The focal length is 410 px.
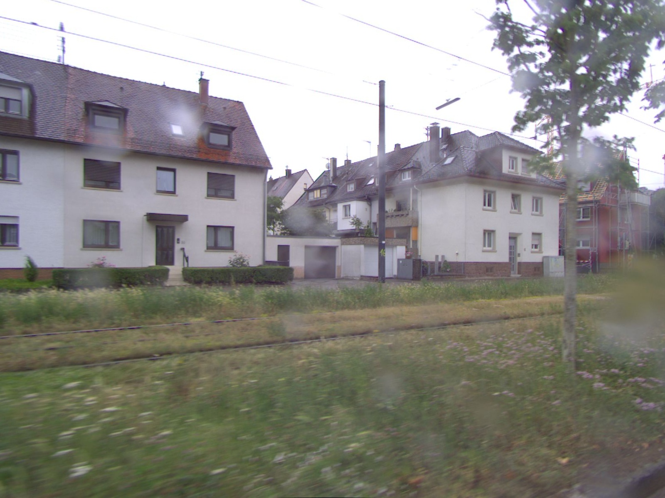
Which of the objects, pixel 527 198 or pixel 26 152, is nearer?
pixel 26 152

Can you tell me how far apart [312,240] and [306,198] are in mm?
21309

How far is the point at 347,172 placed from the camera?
1779 inches

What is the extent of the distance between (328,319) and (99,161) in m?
16.1

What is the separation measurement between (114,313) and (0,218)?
42.7 feet

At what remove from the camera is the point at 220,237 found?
2301cm

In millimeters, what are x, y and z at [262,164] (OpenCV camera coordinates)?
(-3959, -4585, 23198)

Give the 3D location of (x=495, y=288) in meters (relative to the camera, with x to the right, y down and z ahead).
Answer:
(6.37, 1.48, 16.03)

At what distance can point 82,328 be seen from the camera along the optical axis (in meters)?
8.09

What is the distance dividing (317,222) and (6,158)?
18658 millimetres

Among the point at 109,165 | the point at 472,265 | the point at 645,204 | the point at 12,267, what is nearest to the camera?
the point at 12,267

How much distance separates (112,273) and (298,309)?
10.1 m

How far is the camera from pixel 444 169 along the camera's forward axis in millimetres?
29140

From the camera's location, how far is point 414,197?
109 ft

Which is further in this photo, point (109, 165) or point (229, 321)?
point (109, 165)

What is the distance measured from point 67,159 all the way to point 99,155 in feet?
4.23

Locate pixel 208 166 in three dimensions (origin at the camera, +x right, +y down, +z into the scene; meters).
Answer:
(-6.71, -4.32, 22.18)

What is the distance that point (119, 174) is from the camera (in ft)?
65.4

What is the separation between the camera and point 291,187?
5485 cm

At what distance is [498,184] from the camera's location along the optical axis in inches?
1176

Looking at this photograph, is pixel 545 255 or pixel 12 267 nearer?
pixel 12 267

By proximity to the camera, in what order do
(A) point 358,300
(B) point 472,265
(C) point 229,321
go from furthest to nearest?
1. (B) point 472,265
2. (A) point 358,300
3. (C) point 229,321

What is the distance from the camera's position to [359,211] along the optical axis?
122ft
